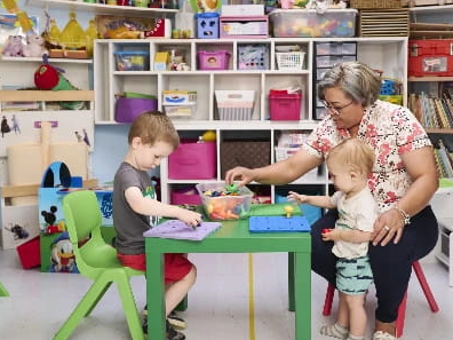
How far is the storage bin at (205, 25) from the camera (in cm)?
481.2
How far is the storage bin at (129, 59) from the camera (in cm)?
490.2
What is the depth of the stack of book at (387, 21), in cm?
473.0
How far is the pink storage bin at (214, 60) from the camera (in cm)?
489.1
